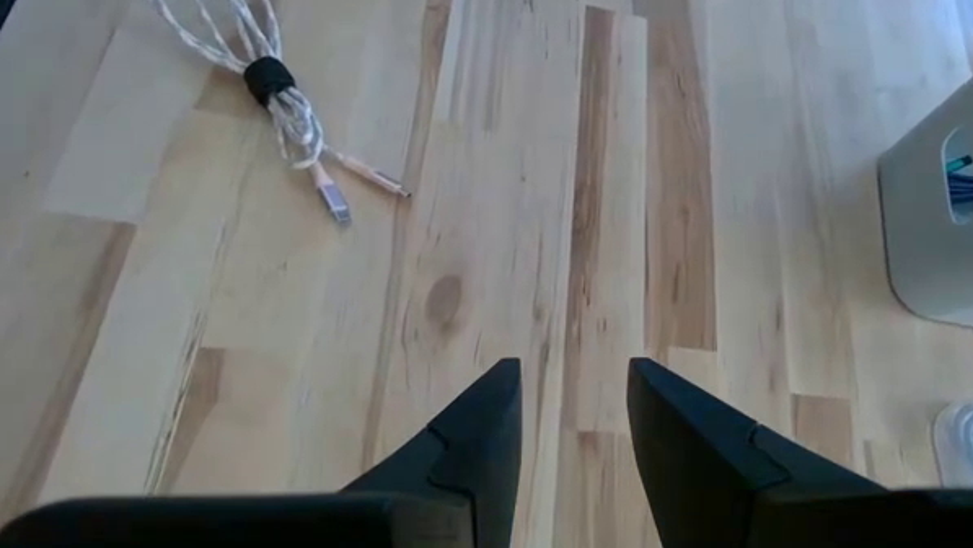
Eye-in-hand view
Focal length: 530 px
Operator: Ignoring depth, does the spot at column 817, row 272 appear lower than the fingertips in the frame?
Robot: No.
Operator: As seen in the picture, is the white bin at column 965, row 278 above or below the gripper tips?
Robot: Above.
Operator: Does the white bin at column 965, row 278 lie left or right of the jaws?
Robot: Right.
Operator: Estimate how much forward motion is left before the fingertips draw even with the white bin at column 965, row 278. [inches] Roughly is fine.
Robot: 7 inches.
